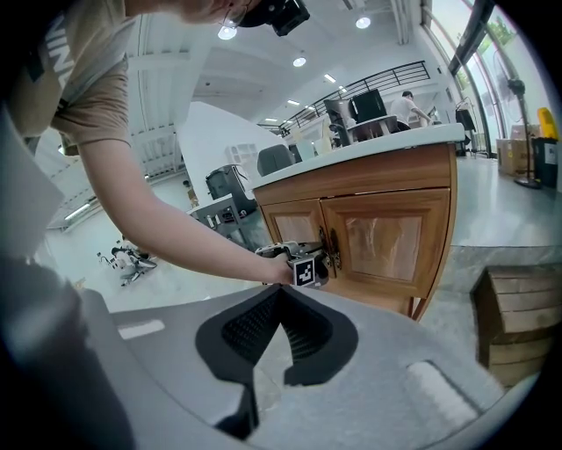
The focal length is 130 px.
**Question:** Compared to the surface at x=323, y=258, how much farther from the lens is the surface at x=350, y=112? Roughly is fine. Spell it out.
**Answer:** Eighty-nine centimetres

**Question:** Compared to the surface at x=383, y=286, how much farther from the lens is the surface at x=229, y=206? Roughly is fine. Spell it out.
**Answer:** Ninety-nine centimetres

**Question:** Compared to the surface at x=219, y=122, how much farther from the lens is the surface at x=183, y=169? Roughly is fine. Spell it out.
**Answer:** One hundred thirty-six centimetres

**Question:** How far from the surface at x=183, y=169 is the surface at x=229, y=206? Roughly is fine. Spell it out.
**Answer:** Five hundred ten centimetres

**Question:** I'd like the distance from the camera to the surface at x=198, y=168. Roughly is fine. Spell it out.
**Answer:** Two hundred thirty-three centimetres

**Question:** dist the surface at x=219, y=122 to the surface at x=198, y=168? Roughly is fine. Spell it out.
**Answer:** One hundred ninety-six centimetres

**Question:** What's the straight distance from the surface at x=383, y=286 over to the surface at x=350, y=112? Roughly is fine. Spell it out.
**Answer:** One hundred eighty-seven centimetres

